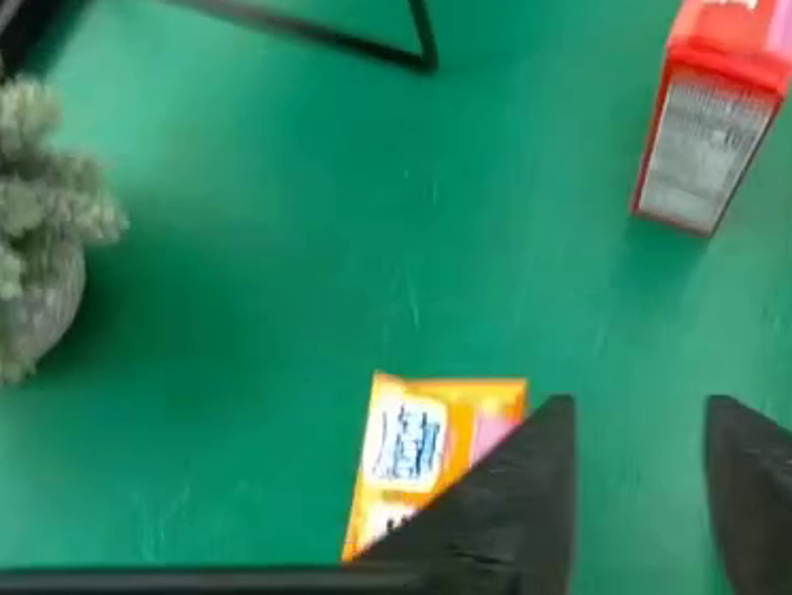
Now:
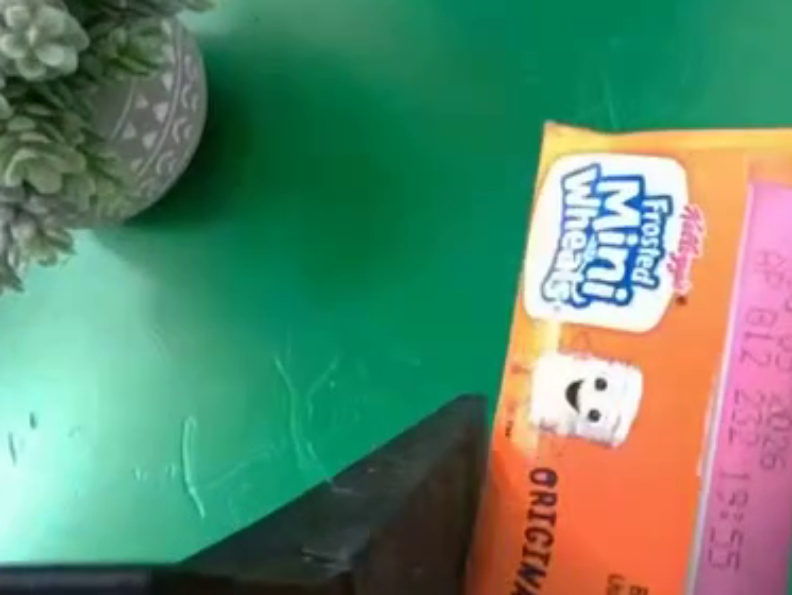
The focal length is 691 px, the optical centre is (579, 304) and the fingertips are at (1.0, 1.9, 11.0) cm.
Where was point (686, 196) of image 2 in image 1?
[446, 423]
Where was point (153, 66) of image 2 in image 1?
[66, 281]
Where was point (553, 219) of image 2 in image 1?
[378, 432]
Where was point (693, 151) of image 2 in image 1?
[450, 398]
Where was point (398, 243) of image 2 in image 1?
[244, 396]
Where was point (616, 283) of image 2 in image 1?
[411, 468]
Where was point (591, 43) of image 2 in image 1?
[400, 254]
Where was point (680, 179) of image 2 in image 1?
[444, 414]
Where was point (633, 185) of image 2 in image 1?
[421, 417]
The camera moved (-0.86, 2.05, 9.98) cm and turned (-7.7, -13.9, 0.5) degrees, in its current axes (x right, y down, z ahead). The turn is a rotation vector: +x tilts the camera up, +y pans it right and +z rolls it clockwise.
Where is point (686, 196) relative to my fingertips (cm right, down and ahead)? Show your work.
Match in image 1: (446, 423)
Lens distortion: small
With the camera's turn undone = (446, 423) rotated by (7.7, 13.9, -0.5) degrees = (617, 328)
Disparity in y = 328 − 196 = 132 px
Pixels from centre = 328 − 304 = 24 px
Depth = (focal length × move down − pixels from centre × move ahead) ÷ disparity = (691 × 2.05 − 24 × 9.98) ÷ 132 = (1416.55 − 239.52) ÷ 132 = 1177.03 ÷ 132 = 8.9 cm
Right of the camera = (x − centre x) × depth ÷ focal length = (686 − 579) × 8.9 ÷ 691 = 1.4 cm
Down from the camera = (y − centre y) × depth ÷ focal length = (196 − 304) × 8.9 ÷ 691 = -1.4 cm
From the fingertips = (right, down, depth) − fingertips = (1.4, -1.4, 8.9) − (1.0, 1.9, 11.0) = (0.4, -3.3, -2.1) cm
Would closing now pinch that exact spot? no
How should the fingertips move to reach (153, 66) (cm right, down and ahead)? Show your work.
Match in image 1: (66, 281)
Lens distortion: small
With the camera's turn undone = (66, 281) rotated by (7.7, 13.9, -0.5) degrees = (285, 199)
Disparity in y = 199 − 66 = 133 px
Pixels from centre = 199 − 304 = -105 px
Depth = (focal length × move down − pixels from centre × move ahead) ÷ disparity = (691 × 2.05 − (-105) × 9.98) ÷ 133 = (1416.55 − (-1047.9)) ÷ 133 = 2464.45 ÷ 133 = 18.5 cm
Right of the camera ≈ -11.5 cm
Down from the camera ≈ -6.5 cm
From the fingertips = (right, down, depth) − fingertips = (-11.5, -6.5, 18.5) − (1.0, 1.9, 11.0) = (-12.5, -8.4, 7.5) cm
Would closing now pinch that exact spot? no
